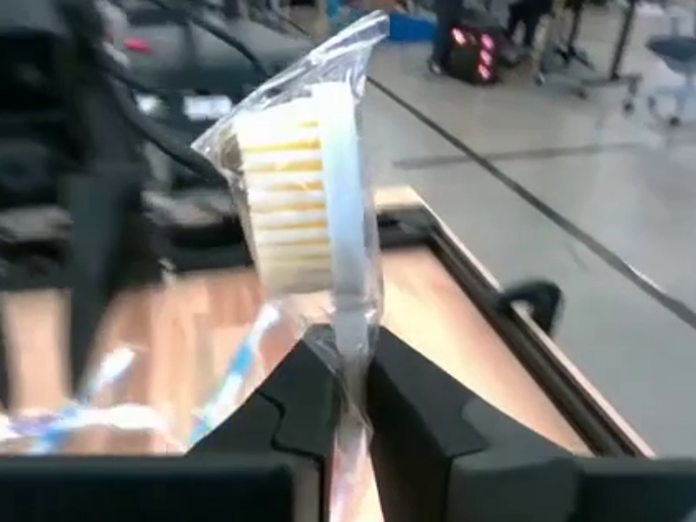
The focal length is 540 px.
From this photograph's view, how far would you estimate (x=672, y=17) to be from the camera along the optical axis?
481.7 centimetres

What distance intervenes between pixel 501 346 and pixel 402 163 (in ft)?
9.324

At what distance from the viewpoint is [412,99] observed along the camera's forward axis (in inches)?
176.41

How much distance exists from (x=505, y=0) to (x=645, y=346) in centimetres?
382.0

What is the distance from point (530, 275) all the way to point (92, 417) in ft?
6.928

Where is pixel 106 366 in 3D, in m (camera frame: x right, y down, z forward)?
(-0.209, 0.091, 0.443)

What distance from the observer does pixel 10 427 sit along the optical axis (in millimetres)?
386

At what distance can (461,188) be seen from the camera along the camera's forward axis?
300.1 cm

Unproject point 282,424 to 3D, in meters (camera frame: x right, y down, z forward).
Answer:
(-0.008, 0.020, 0.065)

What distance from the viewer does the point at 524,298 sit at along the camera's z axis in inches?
21.20

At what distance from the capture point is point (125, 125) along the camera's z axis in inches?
8.04

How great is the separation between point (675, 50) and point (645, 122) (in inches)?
20.38

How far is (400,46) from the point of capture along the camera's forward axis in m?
5.879

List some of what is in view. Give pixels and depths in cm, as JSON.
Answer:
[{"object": "wrapped whitish toothbrush", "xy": [295, 173], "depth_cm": 8.4}]

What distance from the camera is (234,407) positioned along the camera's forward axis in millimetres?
428

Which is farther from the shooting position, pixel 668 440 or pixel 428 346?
pixel 668 440

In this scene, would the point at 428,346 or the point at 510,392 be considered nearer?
the point at 510,392
